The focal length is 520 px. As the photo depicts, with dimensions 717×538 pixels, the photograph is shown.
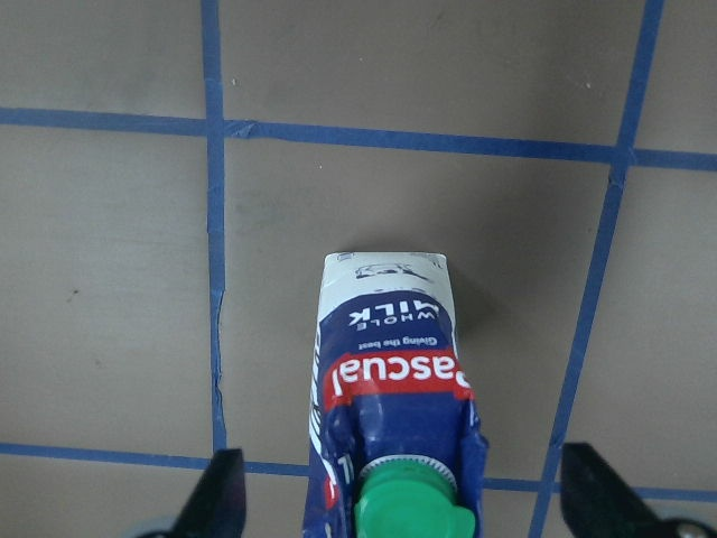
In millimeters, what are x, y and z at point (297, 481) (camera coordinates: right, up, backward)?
(-46, -156, -382)

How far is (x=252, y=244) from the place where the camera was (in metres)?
0.324

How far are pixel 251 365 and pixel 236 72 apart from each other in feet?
0.608

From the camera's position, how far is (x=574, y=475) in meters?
0.136

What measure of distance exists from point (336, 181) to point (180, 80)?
0.104 meters

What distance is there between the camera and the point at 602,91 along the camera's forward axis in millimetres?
289

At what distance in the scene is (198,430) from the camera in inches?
14.55

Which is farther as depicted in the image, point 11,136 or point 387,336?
point 11,136

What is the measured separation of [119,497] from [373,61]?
1.175ft

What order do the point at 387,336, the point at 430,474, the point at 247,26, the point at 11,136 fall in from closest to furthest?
the point at 430,474 < the point at 387,336 < the point at 247,26 < the point at 11,136

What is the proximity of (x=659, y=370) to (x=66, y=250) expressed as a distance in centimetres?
39.2

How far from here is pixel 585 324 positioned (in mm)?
335

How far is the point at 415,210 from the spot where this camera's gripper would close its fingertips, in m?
0.181

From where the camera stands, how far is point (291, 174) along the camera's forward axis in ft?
1.013

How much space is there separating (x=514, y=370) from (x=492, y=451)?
6.6cm

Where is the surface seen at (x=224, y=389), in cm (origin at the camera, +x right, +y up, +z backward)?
(-9.4, -8.3, -35.8)

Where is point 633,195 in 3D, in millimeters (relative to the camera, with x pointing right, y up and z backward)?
(161, 43, -308)

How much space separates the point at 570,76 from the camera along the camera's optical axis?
0.943 feet

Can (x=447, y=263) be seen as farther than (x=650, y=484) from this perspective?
No

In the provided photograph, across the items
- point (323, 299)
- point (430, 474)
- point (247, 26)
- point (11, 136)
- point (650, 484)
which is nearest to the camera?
point (430, 474)

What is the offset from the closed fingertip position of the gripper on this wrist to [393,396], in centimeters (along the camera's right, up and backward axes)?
(-0.2, 1.8, -0.1)

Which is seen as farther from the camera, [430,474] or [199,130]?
[199,130]

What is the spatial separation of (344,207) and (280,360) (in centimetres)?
11.3

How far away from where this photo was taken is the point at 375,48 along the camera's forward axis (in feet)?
0.936

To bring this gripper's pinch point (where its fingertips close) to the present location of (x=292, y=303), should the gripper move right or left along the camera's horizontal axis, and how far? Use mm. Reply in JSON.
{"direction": "left", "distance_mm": 56}

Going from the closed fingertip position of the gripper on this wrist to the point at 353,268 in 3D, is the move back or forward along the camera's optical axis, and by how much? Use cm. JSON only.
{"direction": "forward", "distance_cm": 11.1}

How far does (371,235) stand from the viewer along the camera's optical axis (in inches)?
12.58
